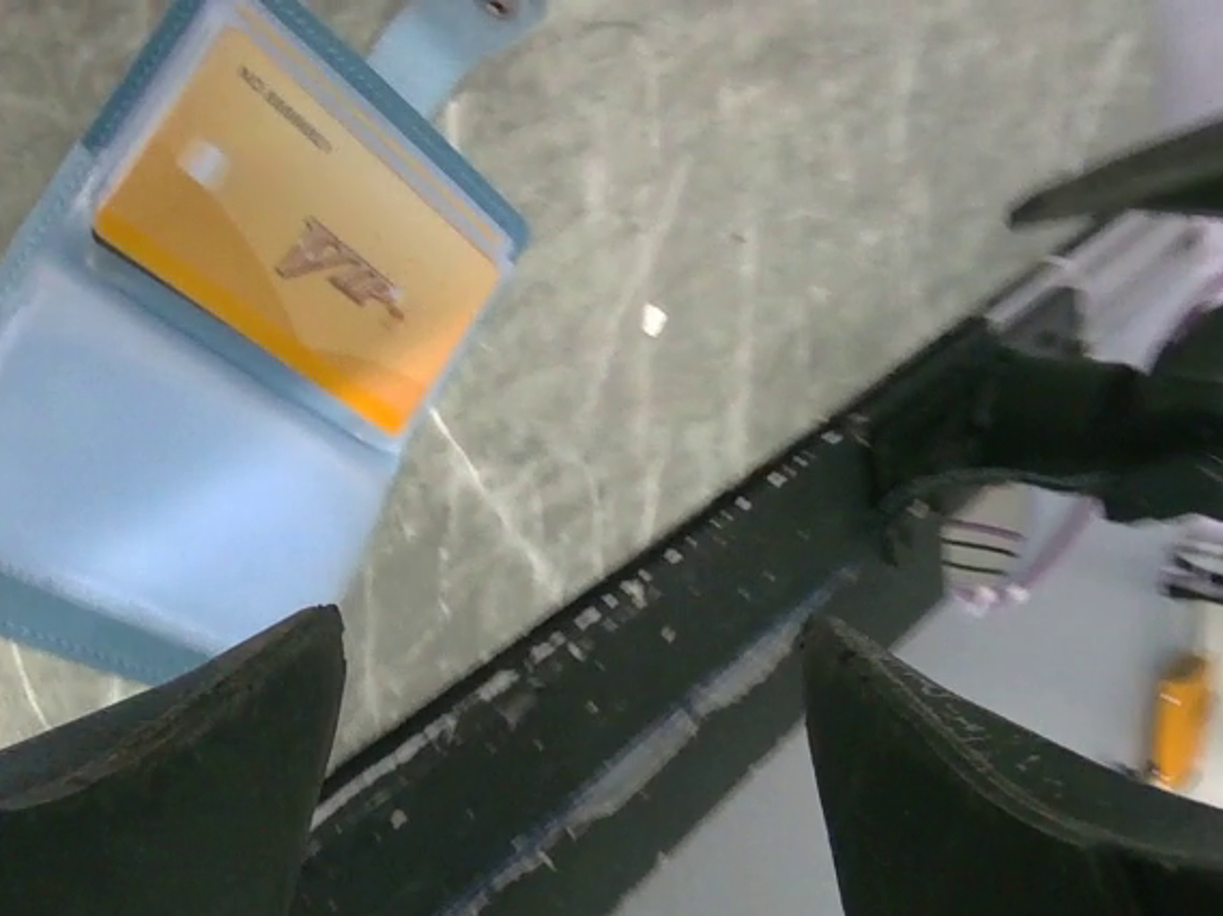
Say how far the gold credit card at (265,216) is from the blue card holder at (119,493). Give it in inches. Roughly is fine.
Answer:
3 inches
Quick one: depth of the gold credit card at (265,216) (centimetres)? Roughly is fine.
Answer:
21 centimetres
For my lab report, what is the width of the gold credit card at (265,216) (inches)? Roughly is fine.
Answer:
2 inches
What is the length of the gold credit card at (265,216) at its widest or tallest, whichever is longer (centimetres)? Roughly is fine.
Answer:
8 centimetres
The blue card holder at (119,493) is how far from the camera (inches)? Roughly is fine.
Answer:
8 inches
